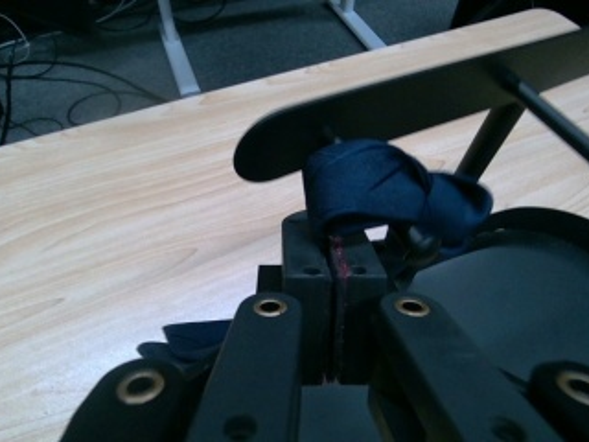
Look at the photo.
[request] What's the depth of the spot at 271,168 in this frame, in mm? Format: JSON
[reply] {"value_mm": 87}
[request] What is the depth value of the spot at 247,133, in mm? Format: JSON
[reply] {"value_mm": 93}
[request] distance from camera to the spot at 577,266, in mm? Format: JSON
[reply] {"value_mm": 302}
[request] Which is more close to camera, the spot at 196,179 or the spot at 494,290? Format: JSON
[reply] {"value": "spot at 494,290"}
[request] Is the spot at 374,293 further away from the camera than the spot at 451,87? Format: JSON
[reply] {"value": false}
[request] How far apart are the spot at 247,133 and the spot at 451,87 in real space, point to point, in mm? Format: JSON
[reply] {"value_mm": 63}
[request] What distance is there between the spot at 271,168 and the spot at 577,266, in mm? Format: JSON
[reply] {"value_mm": 307}
